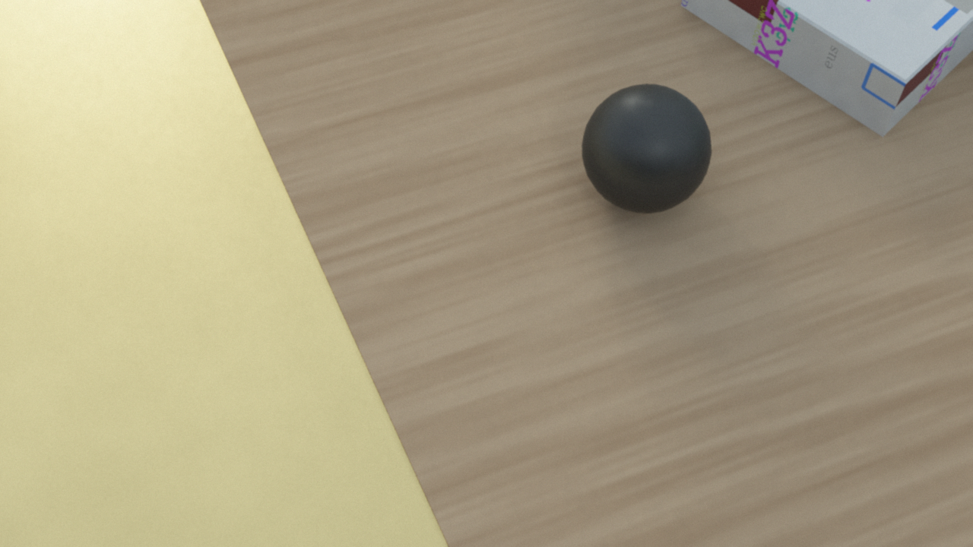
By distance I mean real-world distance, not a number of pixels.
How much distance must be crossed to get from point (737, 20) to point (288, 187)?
165 millimetres

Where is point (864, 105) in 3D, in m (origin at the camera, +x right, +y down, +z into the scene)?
(0.125, -0.055, 0.474)

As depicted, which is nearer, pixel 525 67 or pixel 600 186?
pixel 600 186

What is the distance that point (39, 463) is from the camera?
0.391 meters

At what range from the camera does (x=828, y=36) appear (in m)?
0.466

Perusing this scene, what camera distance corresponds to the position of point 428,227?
1.457 ft

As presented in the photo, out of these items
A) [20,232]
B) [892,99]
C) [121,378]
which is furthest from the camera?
[892,99]

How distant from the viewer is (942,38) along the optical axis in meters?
0.467

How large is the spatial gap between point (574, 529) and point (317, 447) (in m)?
0.075

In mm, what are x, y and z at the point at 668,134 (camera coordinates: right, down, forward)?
(54, -41, 422)

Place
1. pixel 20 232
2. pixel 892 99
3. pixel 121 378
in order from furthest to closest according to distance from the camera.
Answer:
pixel 892 99 → pixel 20 232 → pixel 121 378

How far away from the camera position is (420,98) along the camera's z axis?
1.559 feet

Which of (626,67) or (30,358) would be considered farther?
(626,67)

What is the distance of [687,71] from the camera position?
0.490 meters

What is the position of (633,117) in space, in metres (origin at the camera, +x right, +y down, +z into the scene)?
(0.044, -0.046, 0.424)

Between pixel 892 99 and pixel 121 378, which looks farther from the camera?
pixel 892 99

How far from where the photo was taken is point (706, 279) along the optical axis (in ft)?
1.439

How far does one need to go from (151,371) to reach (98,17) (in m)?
0.145

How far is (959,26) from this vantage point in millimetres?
471

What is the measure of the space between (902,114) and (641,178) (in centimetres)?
11.0

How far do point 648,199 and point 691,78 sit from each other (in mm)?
75

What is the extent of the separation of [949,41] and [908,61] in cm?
1.8

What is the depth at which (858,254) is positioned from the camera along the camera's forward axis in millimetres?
448
